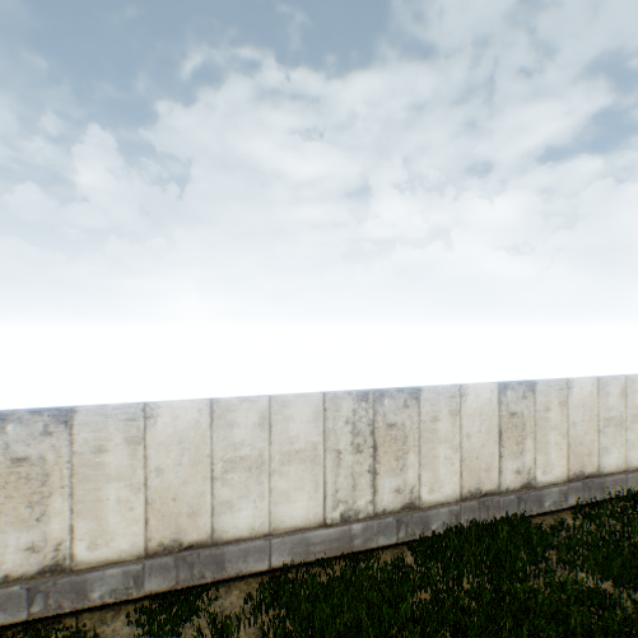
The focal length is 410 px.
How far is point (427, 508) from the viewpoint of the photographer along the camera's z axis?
32.1 ft

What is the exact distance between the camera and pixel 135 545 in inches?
302

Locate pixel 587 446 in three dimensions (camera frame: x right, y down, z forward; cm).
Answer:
(786, 381, 1163)

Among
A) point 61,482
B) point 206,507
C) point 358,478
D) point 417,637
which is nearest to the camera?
point 417,637

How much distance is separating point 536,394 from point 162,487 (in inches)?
380

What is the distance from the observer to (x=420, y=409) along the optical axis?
386 inches

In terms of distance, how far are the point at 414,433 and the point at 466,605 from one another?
353cm

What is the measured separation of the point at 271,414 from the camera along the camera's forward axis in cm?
861

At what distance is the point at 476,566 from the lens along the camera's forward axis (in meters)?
8.58

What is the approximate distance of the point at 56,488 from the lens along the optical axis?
7300 millimetres

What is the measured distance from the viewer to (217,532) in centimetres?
817

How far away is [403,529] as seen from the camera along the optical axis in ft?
31.2

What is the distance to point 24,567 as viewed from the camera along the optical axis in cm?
710

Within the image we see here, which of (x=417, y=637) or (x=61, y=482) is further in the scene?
(x=61, y=482)

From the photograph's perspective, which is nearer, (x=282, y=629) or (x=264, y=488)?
(x=282, y=629)

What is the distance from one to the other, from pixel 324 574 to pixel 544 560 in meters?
4.66

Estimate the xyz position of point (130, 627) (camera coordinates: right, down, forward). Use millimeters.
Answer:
(-3304, 5464, 7056)

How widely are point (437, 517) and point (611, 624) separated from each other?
3.79m

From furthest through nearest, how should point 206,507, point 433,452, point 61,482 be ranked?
point 433,452 > point 206,507 > point 61,482

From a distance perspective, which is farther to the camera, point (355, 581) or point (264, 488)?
point (264, 488)

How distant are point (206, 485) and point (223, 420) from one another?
132 cm

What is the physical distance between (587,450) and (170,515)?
11.4 m

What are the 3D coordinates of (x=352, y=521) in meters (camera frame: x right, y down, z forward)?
(0.76, 4.69, 9.14)
